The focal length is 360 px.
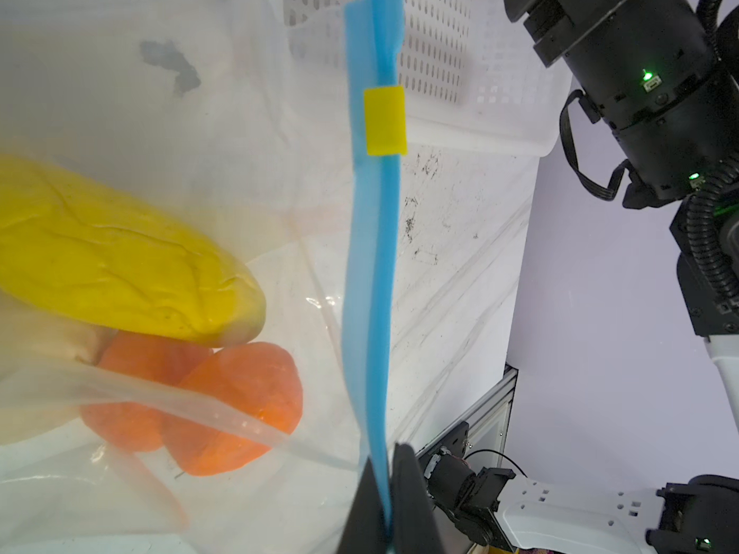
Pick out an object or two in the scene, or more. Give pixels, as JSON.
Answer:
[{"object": "light-blue zipper", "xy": [371, 259]}]

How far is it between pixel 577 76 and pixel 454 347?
40.4 cm

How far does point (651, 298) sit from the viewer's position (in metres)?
0.577

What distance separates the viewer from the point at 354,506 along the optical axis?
74 millimetres

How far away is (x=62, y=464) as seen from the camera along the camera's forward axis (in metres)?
0.223

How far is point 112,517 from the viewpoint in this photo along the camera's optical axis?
0.835 feet

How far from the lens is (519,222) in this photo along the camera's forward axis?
1.979 feet

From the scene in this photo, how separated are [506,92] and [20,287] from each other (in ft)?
1.386

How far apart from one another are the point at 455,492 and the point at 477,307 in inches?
9.98

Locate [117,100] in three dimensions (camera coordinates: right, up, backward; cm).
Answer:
(-13.4, 8.9, -19.8)

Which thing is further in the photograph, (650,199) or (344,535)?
(650,199)

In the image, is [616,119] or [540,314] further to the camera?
[540,314]

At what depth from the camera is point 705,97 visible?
0.166 meters

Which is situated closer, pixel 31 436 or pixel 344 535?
pixel 344 535

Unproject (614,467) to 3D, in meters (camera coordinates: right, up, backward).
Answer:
(0.479, -0.346, -0.675)

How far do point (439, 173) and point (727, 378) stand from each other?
30.1 cm

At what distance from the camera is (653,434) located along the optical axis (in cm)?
61.5

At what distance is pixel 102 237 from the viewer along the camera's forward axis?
0.462 ft
